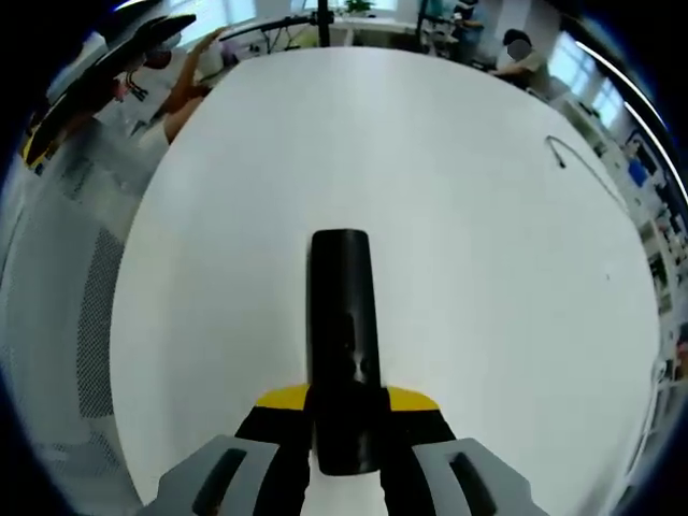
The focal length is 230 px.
The depth gap between the point at <400, 264> and the farther point at <271, 125> is 2.3 in.
A string stretched from the point at <475, 419> to the point at <481, 210> would measure 6.6 in.
Out of the point at <433, 96> and the point at <510, 352>, the one further from the camera is the point at <433, 96>.
In this image, the depth of the point at <475, 419> is roughly 4.4 in.
Relative to the camera, the point at <198, 355> sits at a depth of 4.9 in.
The distance from the point at <433, 96> to the point at <271, 125> is 9.7 in.
Seen from the camera, the point at <481, 210> lies at a depth of 6.6 in.
